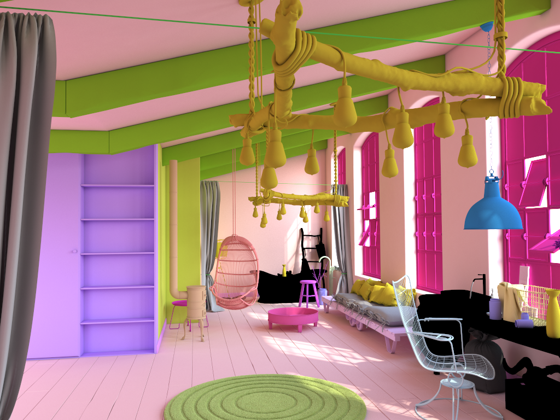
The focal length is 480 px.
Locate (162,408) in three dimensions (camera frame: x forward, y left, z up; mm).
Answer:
(4664, 1133, -1853)

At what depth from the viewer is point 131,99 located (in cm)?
403

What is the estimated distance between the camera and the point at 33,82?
2.25 m

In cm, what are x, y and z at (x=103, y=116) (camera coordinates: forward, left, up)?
(528, 192, 108)

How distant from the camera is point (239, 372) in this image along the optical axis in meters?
5.83

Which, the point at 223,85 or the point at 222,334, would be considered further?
the point at 222,334

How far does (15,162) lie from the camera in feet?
7.36

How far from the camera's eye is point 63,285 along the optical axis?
6.52 metres

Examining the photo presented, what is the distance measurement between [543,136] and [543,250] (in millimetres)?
1256

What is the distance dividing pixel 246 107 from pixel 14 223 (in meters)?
4.35

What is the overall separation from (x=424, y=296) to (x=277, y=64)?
16.6ft

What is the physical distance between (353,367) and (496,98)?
423cm

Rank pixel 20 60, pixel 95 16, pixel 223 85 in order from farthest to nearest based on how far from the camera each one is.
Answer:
pixel 223 85
pixel 95 16
pixel 20 60

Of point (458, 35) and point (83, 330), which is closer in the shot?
point (458, 35)

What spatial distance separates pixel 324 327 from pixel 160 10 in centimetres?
636

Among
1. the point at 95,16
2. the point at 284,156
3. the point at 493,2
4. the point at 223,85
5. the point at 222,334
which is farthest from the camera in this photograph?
the point at 222,334

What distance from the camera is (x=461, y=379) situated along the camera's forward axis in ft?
14.9

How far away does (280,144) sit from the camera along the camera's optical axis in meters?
2.23

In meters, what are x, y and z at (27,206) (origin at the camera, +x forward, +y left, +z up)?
(2.35, 1.22, 0.04)

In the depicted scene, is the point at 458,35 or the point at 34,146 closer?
the point at 34,146

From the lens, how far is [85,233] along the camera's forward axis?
6.83 metres

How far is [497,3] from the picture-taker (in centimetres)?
256

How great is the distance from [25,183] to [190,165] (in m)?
6.75
